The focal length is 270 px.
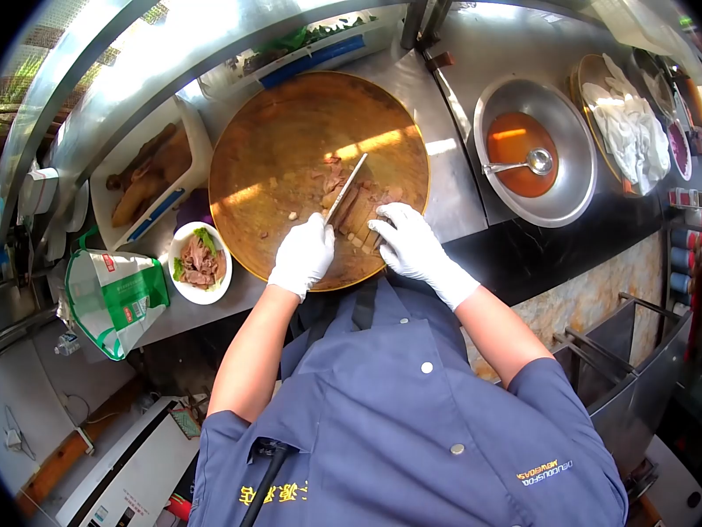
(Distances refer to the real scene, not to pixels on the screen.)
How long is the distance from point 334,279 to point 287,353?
0.190 m

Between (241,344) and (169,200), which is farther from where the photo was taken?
(169,200)

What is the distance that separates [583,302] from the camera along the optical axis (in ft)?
4.458

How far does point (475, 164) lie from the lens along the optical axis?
1.855ft

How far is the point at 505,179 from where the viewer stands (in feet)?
1.932

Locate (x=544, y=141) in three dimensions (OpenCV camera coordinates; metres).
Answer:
(0.501, -0.330, 0.523)

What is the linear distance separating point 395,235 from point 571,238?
1511 millimetres

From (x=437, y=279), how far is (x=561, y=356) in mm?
1538

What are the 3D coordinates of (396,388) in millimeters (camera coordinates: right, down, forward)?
(48, 135, 268)

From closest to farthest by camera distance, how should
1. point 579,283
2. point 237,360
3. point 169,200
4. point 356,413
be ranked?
point 356,413, point 237,360, point 169,200, point 579,283

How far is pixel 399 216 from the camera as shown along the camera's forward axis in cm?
46.1

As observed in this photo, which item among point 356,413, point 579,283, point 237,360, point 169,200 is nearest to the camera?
point 356,413

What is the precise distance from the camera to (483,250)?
1378 mm

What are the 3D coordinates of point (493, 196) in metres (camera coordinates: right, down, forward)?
(0.343, -0.166, 0.578)

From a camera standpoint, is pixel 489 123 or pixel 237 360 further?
pixel 489 123

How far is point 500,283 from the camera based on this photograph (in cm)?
138.1

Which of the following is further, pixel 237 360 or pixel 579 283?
pixel 579 283

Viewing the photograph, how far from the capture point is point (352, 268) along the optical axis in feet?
1.778

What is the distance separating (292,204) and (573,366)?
1914 mm

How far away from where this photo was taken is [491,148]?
21.57 inches

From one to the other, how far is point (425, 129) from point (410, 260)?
13.27 inches

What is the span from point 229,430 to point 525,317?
1640 millimetres

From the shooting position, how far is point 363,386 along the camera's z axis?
0.925 feet
